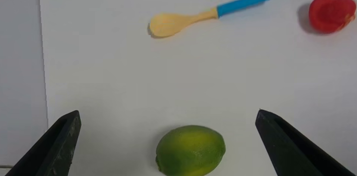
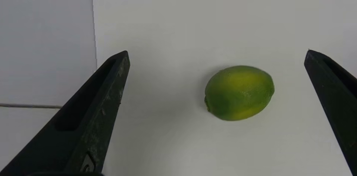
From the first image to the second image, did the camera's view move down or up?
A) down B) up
A) down
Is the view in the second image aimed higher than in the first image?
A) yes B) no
B) no
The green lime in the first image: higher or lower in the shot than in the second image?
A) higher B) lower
B) lower
